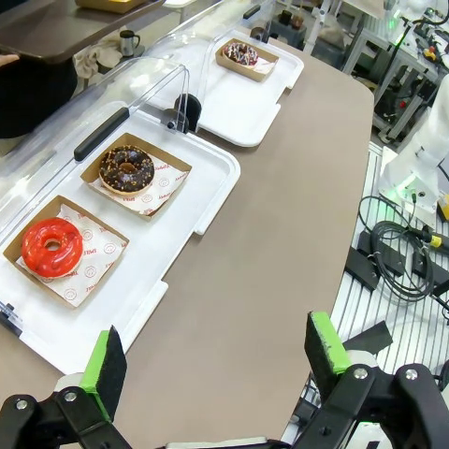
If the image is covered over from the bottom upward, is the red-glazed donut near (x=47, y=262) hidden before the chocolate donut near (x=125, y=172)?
yes
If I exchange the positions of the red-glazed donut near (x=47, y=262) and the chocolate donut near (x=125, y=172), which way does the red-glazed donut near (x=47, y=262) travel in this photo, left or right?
right
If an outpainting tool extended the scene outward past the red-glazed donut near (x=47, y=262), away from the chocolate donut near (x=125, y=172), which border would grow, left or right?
left
